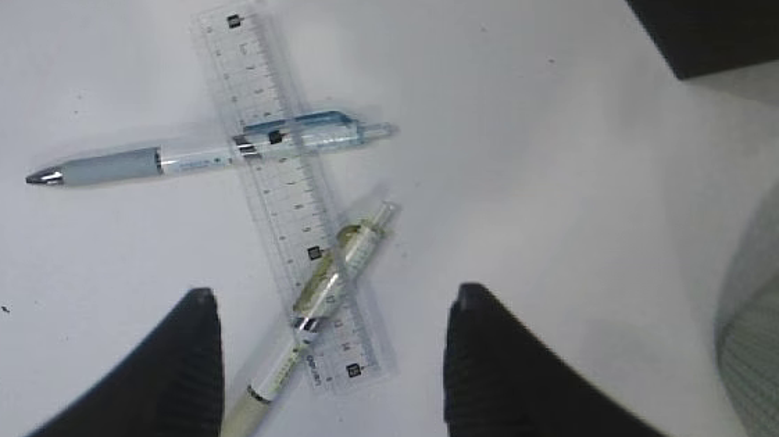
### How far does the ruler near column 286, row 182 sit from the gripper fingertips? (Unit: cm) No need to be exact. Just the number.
17

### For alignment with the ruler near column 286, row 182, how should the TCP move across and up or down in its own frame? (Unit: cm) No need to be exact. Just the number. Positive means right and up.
-2, -5

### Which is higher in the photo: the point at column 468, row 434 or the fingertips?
the fingertips

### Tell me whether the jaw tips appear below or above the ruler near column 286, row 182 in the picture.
below

